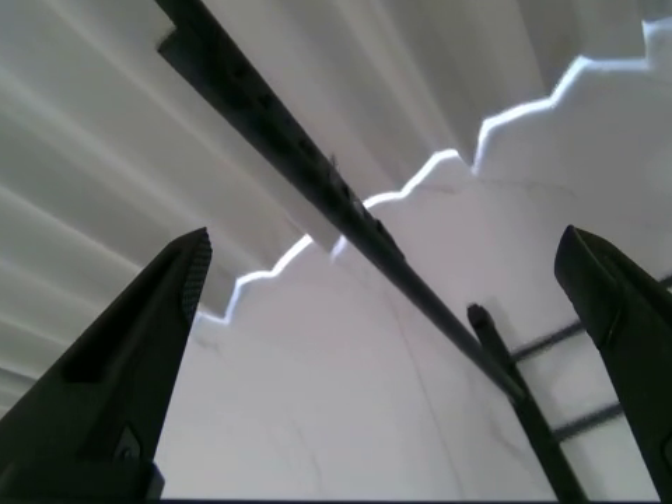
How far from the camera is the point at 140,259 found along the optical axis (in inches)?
45.84

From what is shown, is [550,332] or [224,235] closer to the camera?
[550,332]

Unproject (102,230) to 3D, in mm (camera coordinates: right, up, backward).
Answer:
(-556, 51, -1092)

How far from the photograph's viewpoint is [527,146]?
1.047 m

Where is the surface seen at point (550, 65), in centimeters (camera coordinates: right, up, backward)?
(49.6, 43.1, -102.8)

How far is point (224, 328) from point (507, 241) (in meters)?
0.801

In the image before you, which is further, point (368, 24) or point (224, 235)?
point (224, 235)

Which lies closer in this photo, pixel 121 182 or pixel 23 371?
pixel 121 182

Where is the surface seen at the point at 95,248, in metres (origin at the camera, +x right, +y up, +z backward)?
(-0.585, 0.008, -1.117)

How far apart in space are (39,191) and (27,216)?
0.076 m

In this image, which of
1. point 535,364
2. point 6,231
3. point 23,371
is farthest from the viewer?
point 23,371

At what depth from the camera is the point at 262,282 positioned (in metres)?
1.322

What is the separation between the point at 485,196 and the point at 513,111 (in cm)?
24.5

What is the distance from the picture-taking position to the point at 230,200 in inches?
44.61

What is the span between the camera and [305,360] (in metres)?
1.071

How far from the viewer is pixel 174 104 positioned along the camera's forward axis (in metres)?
0.926

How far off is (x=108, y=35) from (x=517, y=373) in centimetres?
94.3

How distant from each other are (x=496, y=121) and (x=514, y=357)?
23.94 inches

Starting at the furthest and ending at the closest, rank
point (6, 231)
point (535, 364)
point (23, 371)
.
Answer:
point (23, 371) > point (6, 231) > point (535, 364)

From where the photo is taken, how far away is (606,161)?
35.69 inches

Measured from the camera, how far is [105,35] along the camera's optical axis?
2.700ft

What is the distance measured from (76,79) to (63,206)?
0.301 metres

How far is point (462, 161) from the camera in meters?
1.127
